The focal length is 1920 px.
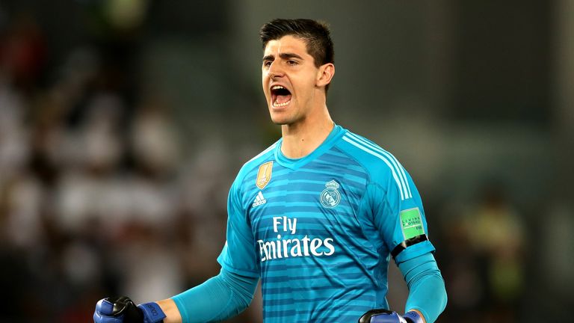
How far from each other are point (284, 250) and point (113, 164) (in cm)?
1264

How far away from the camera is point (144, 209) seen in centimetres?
2069

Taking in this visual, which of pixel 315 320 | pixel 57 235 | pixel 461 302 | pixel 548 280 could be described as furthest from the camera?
pixel 548 280

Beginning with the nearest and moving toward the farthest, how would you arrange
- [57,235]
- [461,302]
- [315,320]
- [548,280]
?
1. [315,320]
2. [57,235]
3. [461,302]
4. [548,280]

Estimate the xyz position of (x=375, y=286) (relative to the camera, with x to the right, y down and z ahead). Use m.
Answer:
(0.39, 0.55, 8.37)

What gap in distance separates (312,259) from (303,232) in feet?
0.44

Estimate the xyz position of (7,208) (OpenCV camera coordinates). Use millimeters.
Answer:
(-2857, 478, 19609)

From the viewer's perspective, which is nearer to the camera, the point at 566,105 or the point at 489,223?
the point at 489,223

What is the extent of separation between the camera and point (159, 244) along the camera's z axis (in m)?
20.2

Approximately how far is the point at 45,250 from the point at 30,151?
68.1 inches

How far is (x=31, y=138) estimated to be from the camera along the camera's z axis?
20.7 metres

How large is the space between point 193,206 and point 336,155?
41.5ft

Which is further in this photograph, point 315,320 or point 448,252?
point 448,252

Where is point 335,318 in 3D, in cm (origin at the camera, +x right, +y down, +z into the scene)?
(21, 67, 821)

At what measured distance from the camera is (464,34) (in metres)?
31.7

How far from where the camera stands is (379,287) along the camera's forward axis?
841 cm

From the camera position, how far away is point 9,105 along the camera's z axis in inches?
859

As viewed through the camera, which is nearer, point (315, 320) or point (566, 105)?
point (315, 320)

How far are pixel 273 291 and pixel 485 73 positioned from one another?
23532mm

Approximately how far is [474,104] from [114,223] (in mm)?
12530

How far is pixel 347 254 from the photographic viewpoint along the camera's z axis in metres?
8.31

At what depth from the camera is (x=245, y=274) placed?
30.2 ft

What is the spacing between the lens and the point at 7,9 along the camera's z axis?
24.7 m
